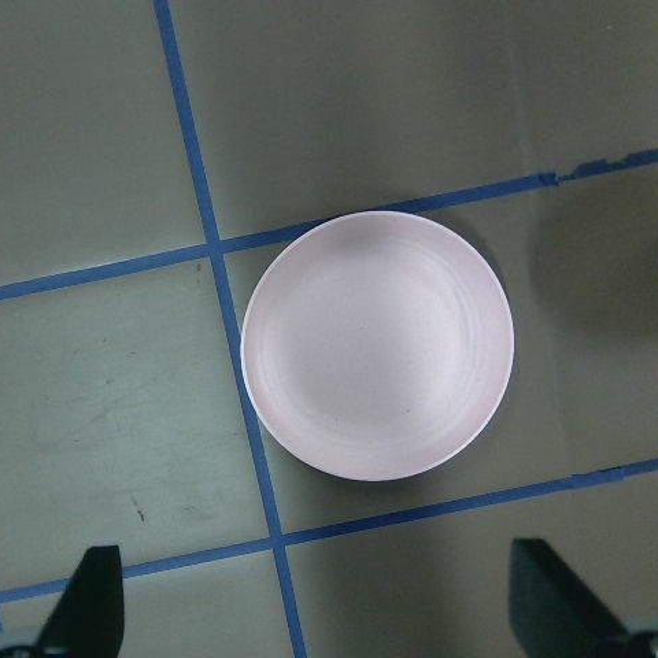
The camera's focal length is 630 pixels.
Prompt: Determine the left-right offset of the plate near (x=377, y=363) from the fingertips. Measure in millimeters. Digits only. Positive means left.
Response: -77

Prompt: Along the approach direction, how far must the gripper still advance to reach the plate (millimeters)? Digits only.
Response: 330

